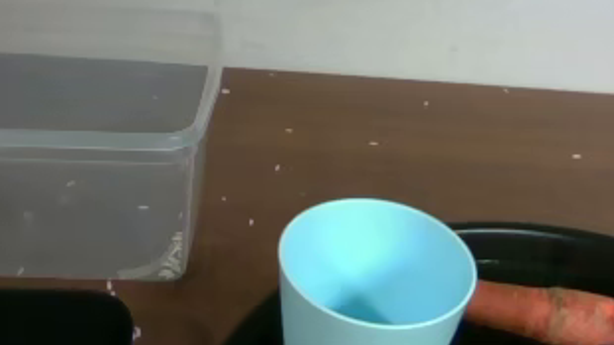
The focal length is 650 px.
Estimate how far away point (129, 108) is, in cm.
49.4
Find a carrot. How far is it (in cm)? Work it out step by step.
Position in the image: (579, 322)
Endpoints: (553, 344), (569, 289)
Size in pixels = √((569 − 553)² + (344 − 289)²) = 57 px
Actual size ≈ 2.9 cm
Depth = focal length × actual size ÷ size in pixels = 650 × 2.9 ÷ 57 = 33.1 cm
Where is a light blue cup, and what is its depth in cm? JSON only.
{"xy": [377, 262], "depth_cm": 28.6}
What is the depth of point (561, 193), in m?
0.463
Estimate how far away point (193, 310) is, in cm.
34.0
